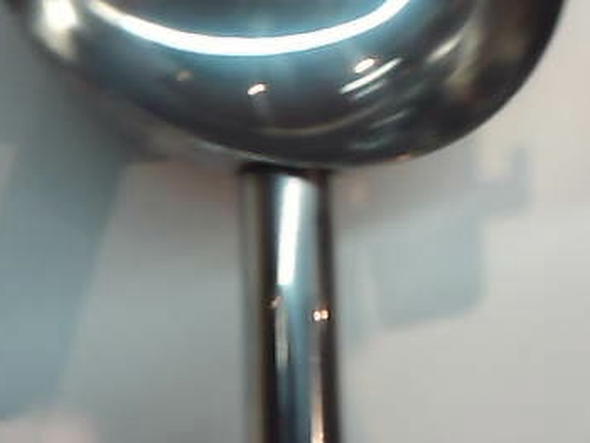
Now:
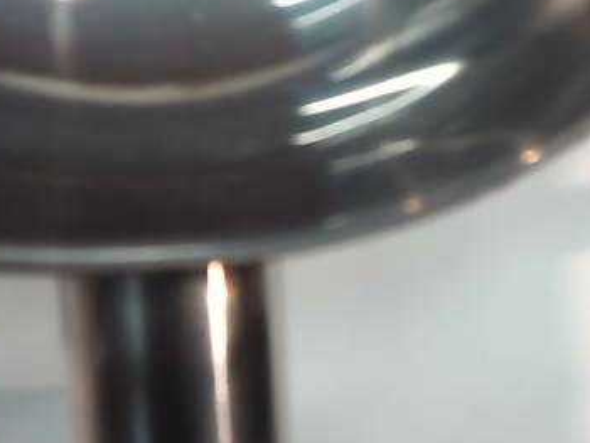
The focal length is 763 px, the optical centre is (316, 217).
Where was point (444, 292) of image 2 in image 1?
[378, 288]
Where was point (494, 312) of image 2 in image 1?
[407, 305]
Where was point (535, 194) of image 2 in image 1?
[430, 230]
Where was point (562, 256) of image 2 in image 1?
[446, 272]
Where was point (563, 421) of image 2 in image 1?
[449, 389]
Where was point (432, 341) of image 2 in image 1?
[370, 321]
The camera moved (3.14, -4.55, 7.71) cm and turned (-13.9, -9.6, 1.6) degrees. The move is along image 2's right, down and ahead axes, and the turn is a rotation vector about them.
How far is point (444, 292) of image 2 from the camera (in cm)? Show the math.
In image 1: (378, 288)
Lens distortion: small
With the camera's turn undone = (378, 288) rotated by (13.9, 9.6, -1.6) degrees = (511, 97)
Parallax in y = 97 - 292 = -195 px
Pixels from centre = 97 - 217 = -120 px
Depth = (focal length · move down - pixels from centre · move ahead) / parallax = (763 · (-4.55) - (-120) · 7.71) / (-195) = (-3471.65 - (-925.2)) / (-195) = -2546.45 / (-195) = 13.1 cm
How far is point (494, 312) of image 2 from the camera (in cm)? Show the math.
In image 1: (407, 305)
Lens distortion: small
With the camera's turn undone = (407, 305) rotated by (13.9, 9.6, -1.6) degrees = (541, 114)
Parallax in y = 114 - 312 = -198 px
Pixels from centre = 114 - 217 = -103 px
Depth = (focal length · move down - pixels from centre · move ahead) / parallax = (763 · (-4.55) - (-103) · 7.71) / (-198) = (-3471.65 - (-794.13)) / (-198) = -2677.52 / (-198) = 13.5 cm
